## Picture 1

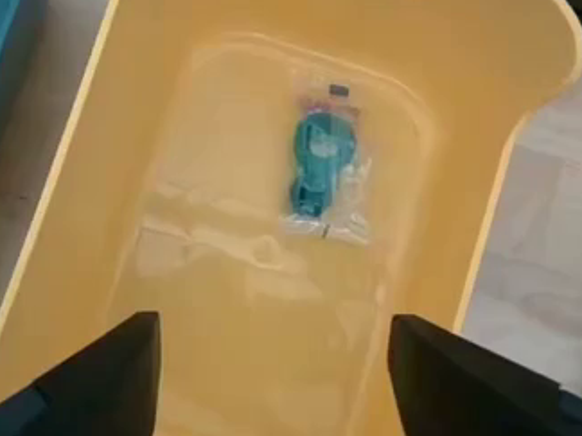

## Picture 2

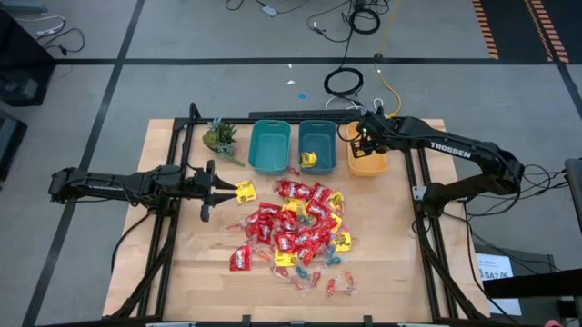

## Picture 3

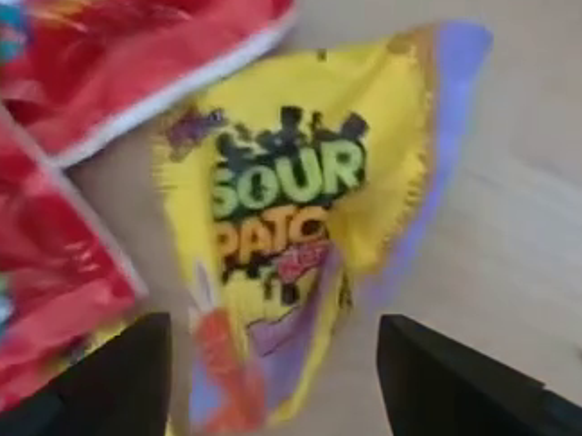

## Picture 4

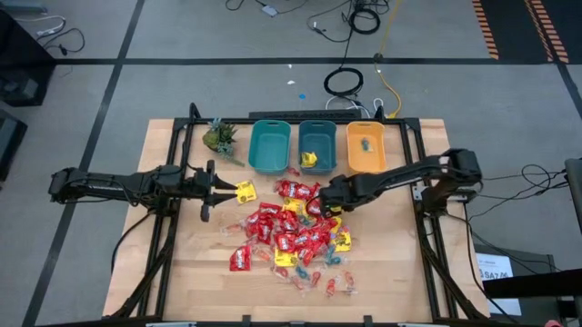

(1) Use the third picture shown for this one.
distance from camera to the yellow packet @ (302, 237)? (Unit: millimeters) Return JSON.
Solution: {"answer_mm": 119}
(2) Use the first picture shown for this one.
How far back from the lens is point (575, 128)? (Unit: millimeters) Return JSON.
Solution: {"answer_mm": 276}
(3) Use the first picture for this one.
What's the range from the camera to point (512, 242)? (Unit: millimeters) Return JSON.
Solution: {"answer_mm": 264}
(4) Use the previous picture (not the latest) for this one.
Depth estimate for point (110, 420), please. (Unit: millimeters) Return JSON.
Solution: {"answer_mm": 64}
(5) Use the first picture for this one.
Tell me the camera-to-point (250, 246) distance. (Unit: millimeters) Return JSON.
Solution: {"answer_mm": 242}
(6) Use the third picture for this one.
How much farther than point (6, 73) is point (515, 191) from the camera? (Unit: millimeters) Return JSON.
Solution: {"answer_mm": 23}
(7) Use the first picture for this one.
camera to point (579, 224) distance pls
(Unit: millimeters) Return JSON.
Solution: {"answer_mm": 271}
